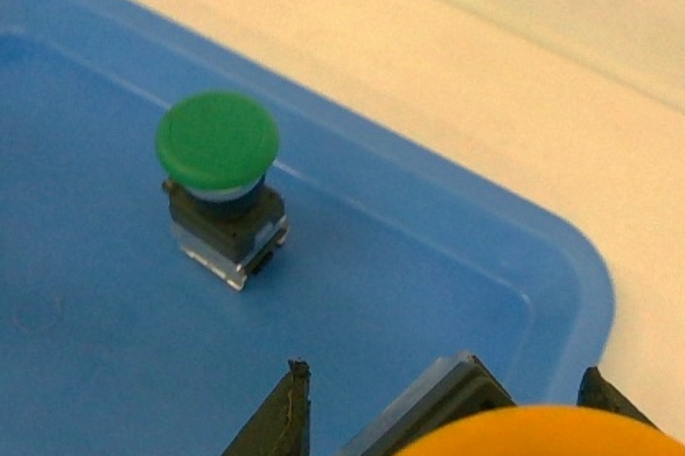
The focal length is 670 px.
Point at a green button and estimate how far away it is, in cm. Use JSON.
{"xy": [218, 137], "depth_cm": 20.5}
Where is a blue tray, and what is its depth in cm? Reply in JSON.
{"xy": [50, 372], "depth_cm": 23.7}
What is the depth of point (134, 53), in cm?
29.4
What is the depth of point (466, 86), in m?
0.339
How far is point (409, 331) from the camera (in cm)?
26.4
